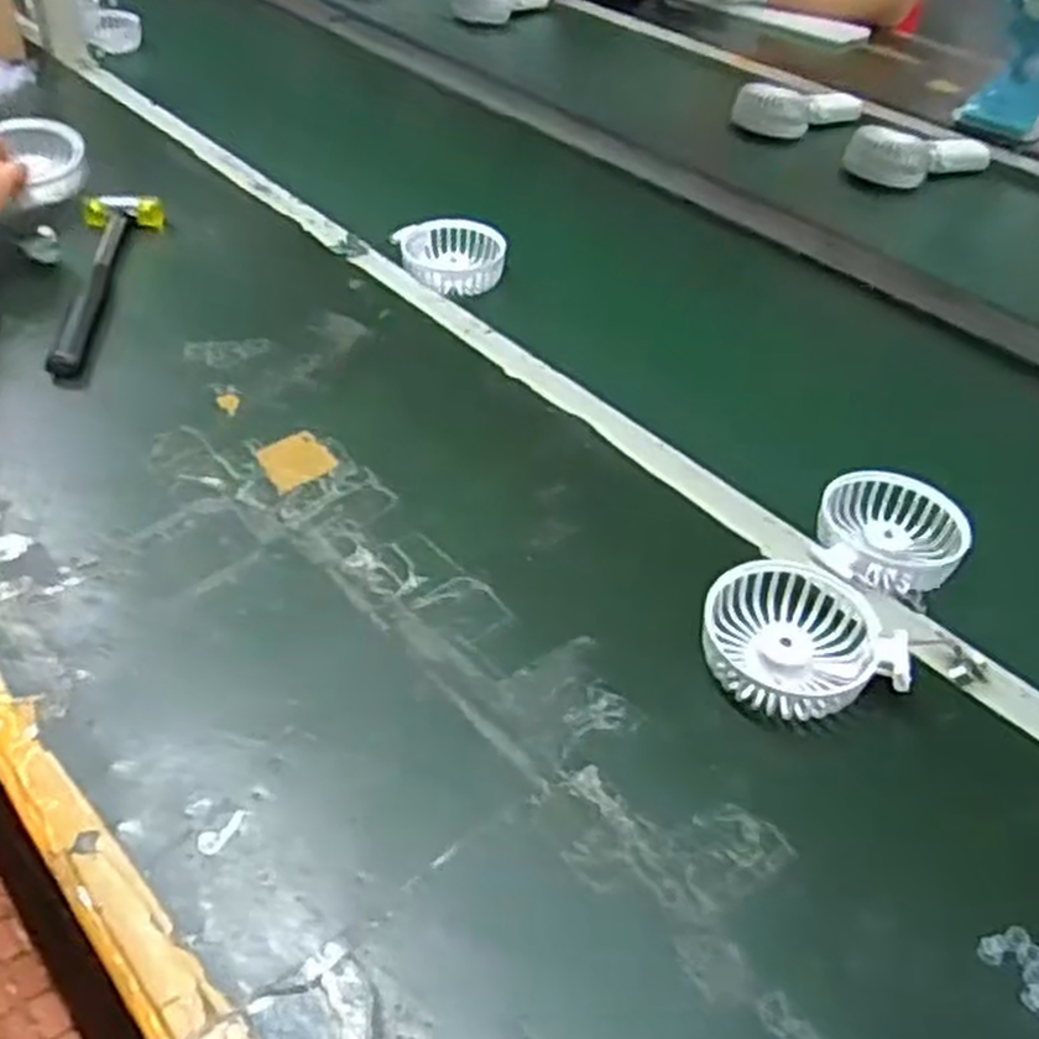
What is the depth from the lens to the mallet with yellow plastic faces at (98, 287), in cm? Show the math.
Edges: (122, 195), (77, 378)
True size across the view: about 14.8 cm
Size in pixels = sqrt((122 - 77)^2 + (378 - 195)^2) = 188 px
Focal length: about 980 px
Distance from the camera = focal length * true size / size in pixels = 980 * 14.8 / 188 = 77.1 cm
